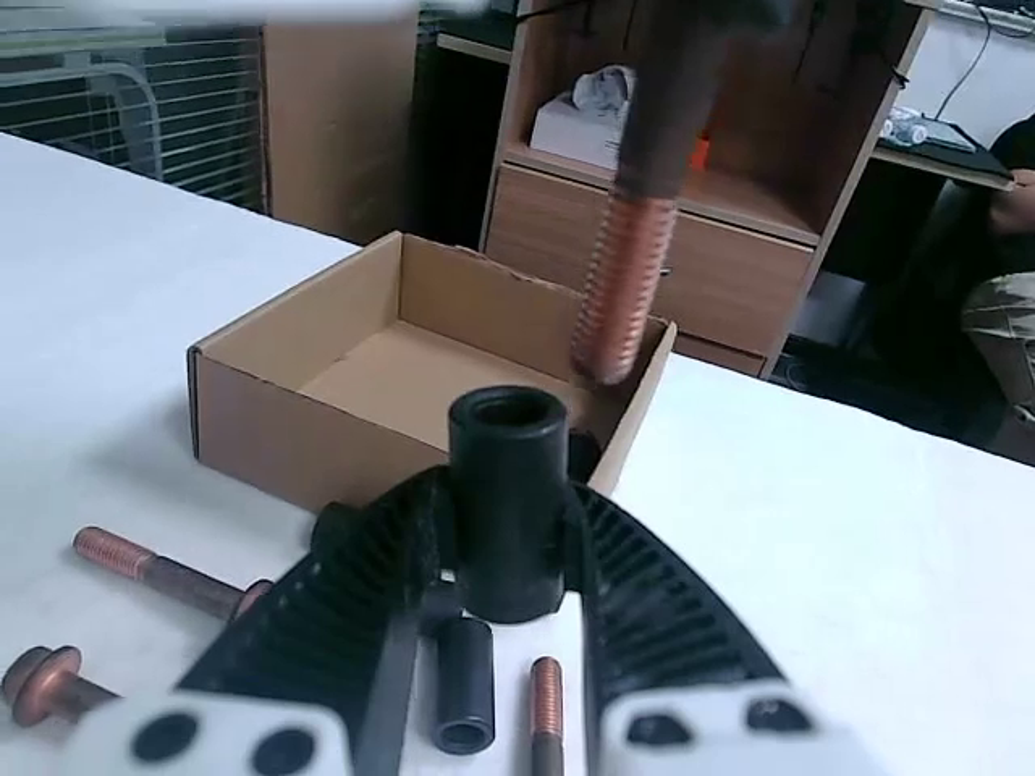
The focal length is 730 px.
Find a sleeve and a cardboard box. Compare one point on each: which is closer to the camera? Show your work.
Sleeve: at (510, 501), depth ≈ 11.8 cm
Cardboard box: at (290, 432), depth ≈ 25.5 cm
Comparison: 11.8 < 25.5
Answer: sleeve
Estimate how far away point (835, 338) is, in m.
1.948
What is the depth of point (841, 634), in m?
0.275
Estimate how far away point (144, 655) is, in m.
0.210
